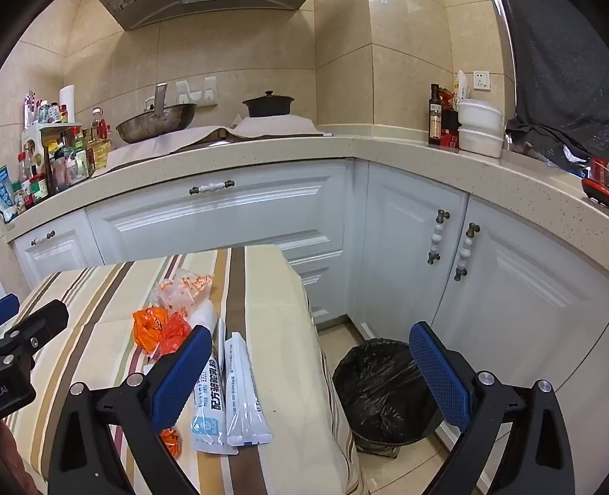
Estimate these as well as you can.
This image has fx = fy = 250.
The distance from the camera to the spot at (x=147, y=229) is 57.1 cm.
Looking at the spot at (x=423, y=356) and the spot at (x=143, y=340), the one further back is the spot at (x=143, y=340).
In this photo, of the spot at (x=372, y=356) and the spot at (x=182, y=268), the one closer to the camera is the spot at (x=182, y=268).
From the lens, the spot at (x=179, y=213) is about 59.1 cm away.
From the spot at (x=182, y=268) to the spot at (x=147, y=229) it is 23.9 cm.
